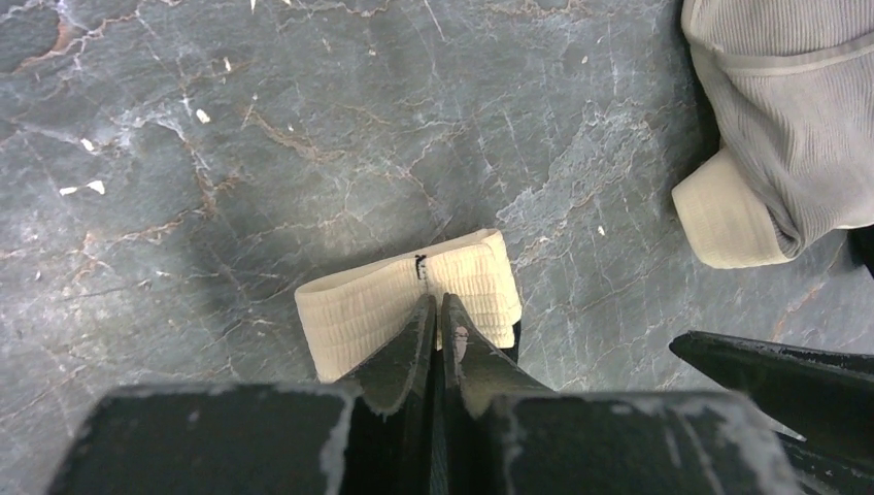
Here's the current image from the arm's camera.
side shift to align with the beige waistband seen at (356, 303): 2.4 cm left
